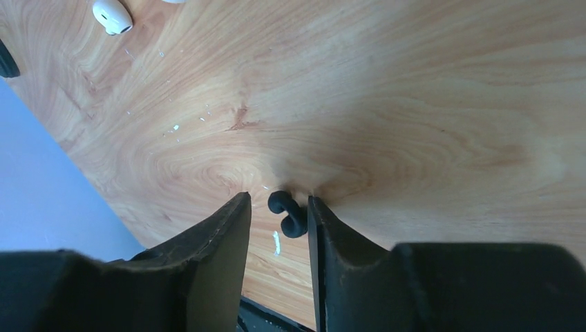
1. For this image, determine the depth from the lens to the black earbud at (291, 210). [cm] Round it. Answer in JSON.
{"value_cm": 15}
